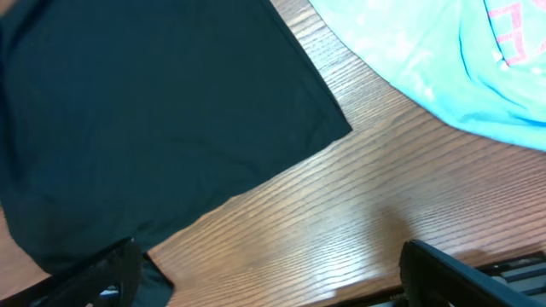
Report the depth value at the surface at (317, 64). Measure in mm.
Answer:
338mm
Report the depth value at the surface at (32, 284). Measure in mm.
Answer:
548mm
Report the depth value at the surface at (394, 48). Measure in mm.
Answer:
304mm
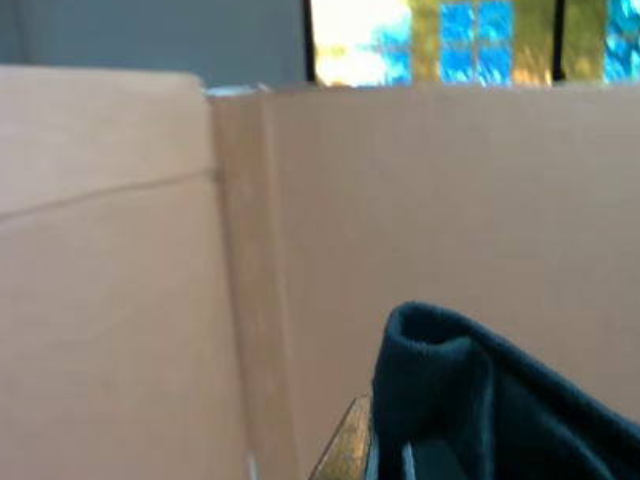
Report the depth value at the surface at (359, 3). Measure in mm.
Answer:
3138mm
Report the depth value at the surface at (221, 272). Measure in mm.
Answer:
847mm
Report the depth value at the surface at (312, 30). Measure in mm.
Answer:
2909mm
